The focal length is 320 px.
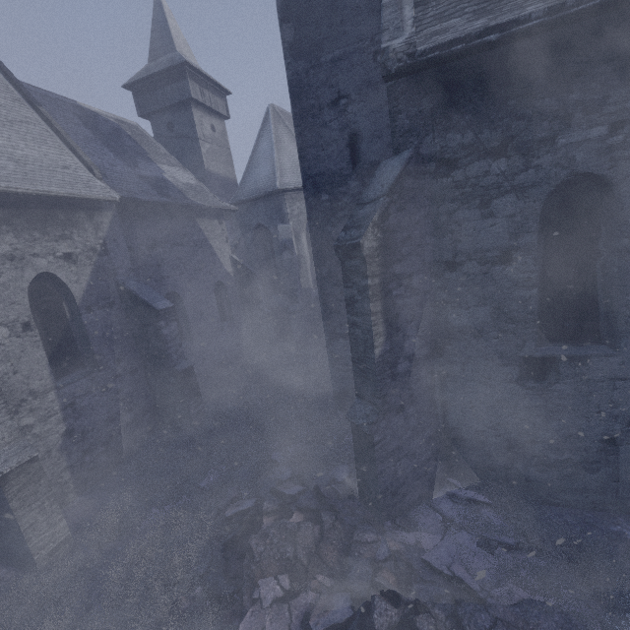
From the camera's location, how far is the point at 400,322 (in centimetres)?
493

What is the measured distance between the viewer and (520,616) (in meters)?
3.71

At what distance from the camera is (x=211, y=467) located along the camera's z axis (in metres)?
7.54

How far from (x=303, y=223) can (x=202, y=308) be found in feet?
19.5

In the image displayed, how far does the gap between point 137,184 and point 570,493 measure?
13.9m

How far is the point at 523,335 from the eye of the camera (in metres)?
4.98

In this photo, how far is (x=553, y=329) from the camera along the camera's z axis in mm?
5121

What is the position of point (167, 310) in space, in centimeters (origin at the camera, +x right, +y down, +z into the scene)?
(-427, -13, 915)

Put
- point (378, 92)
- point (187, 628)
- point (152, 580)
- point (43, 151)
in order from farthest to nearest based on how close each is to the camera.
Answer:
point (43, 151) > point (378, 92) > point (152, 580) > point (187, 628)

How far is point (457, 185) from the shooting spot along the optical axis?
4766 millimetres

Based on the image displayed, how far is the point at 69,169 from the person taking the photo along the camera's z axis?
8406 mm

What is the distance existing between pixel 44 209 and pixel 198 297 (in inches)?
229

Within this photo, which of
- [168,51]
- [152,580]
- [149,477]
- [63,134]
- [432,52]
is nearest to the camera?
[432,52]

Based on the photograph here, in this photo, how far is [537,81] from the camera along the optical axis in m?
4.18

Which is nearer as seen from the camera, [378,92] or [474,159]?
[474,159]

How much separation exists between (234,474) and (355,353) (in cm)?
445

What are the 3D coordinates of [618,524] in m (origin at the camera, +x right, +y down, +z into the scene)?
(4.84, 3.33, 5.02)

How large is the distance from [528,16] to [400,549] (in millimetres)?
7068

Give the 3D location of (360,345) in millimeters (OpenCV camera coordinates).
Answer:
(719, 472, 4949)

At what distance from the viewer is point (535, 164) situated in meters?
4.40

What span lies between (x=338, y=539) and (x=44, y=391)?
7.14m

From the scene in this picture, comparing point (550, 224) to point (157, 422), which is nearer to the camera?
point (550, 224)

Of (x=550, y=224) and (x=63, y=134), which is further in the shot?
(x=63, y=134)
